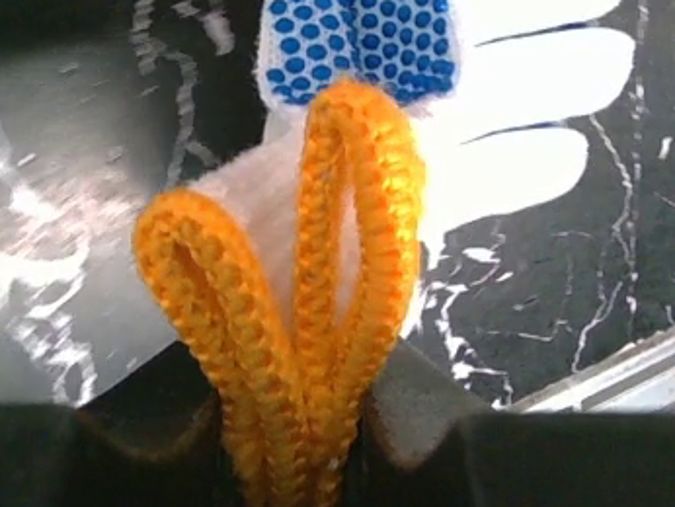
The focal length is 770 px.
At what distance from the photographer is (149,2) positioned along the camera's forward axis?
0.186 metres

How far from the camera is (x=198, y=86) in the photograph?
0.660 ft

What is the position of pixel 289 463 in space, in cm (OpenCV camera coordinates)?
(-0.5, 2.3, 8.7)

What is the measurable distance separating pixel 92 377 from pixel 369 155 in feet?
0.570

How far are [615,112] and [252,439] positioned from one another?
0.765 ft

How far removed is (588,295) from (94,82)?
0.207 meters

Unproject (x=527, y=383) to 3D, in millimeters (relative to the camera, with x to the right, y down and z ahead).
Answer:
(76, 51, 315)

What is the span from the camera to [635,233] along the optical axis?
0.989 feet

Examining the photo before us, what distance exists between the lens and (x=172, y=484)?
0.151ft

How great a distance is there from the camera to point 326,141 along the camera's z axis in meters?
0.084

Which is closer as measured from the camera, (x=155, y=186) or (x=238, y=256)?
(x=238, y=256)

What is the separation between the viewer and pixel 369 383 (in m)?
0.088

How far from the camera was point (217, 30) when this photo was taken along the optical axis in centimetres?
19.6

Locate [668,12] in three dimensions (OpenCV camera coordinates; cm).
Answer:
(11.2, -8.2, 25.8)

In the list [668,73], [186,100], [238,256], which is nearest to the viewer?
[238,256]

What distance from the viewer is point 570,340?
31.4 centimetres

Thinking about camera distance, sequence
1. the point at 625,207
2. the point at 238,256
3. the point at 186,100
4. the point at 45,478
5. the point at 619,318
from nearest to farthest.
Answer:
1. the point at 45,478
2. the point at 238,256
3. the point at 186,100
4. the point at 625,207
5. the point at 619,318

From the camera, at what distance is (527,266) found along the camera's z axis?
0.285 meters

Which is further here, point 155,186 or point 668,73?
point 668,73

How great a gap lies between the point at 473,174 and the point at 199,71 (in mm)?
78

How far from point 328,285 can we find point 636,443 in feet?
0.178

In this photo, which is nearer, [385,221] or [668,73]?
[385,221]

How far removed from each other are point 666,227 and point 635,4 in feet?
0.317
